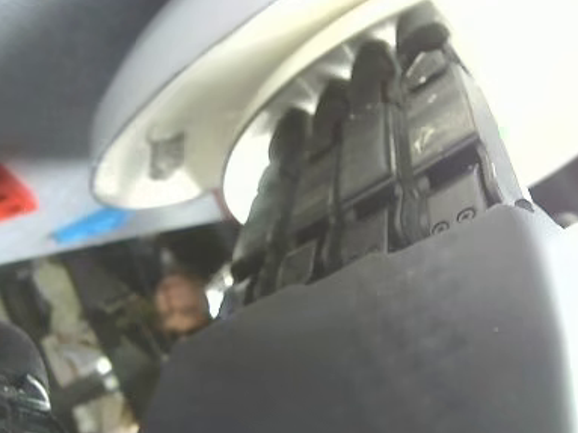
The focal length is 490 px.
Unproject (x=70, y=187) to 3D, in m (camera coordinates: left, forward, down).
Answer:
(0.103, 0.230, -0.014)

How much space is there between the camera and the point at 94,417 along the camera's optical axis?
7.020 ft

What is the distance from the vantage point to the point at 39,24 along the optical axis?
104 millimetres

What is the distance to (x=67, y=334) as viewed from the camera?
6.795 feet

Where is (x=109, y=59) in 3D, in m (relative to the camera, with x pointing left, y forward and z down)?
(0.050, 0.134, -0.043)

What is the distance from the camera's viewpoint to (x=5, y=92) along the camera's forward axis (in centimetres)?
12.3

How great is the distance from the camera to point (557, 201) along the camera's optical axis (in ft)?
2.886

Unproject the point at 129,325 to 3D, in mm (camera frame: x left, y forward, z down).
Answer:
(682, 2105, 463)

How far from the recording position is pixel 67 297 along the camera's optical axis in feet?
6.752

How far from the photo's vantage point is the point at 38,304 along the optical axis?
2038 millimetres

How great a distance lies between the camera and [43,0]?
97mm

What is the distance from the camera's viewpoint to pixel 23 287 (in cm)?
201.9
